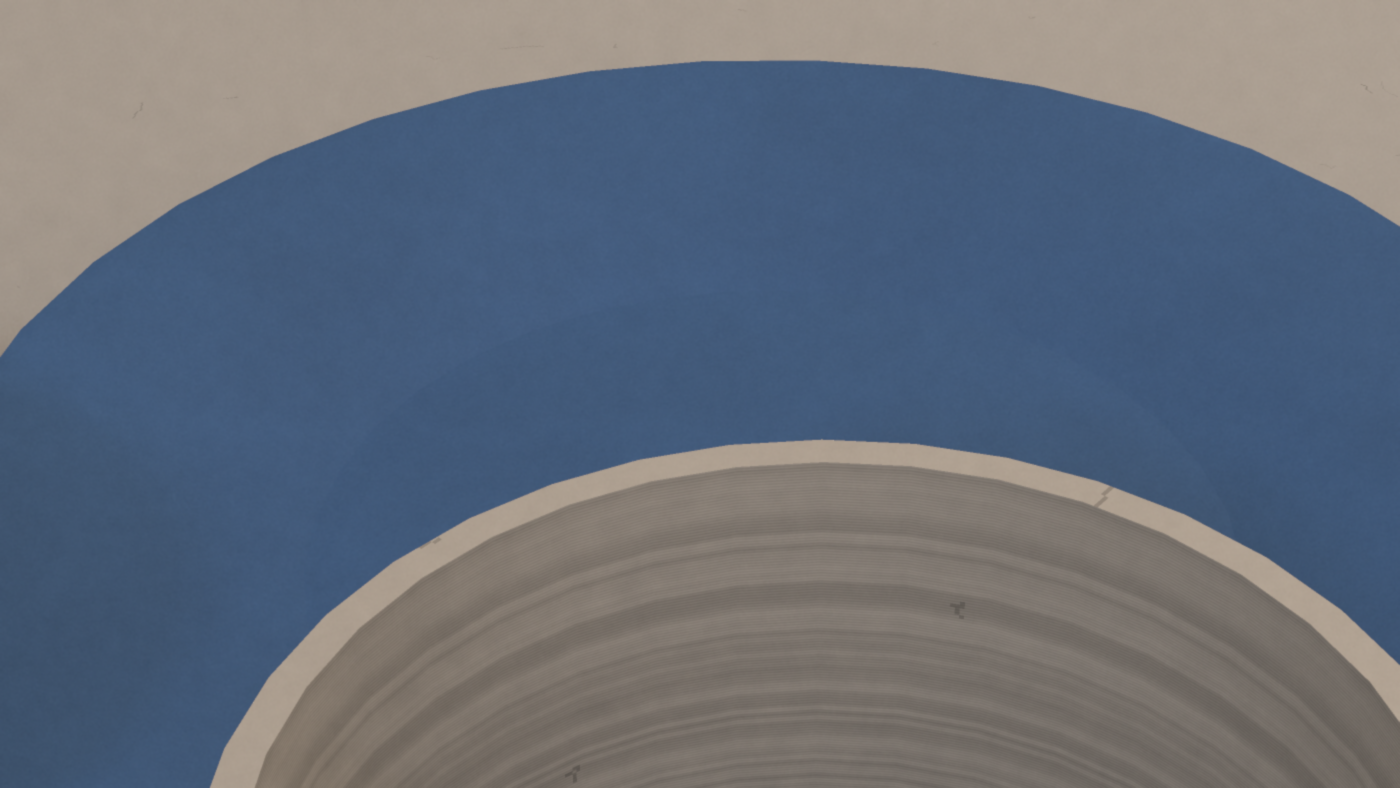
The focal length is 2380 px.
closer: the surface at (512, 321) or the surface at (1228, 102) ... The surface at (512, 321)
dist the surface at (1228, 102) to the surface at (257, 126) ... 7.5 in
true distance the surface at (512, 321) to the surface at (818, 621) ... 8.1 in
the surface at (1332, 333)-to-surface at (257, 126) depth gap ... 3.5 in
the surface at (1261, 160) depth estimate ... 16.0 in
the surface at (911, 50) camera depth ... 19.3 in
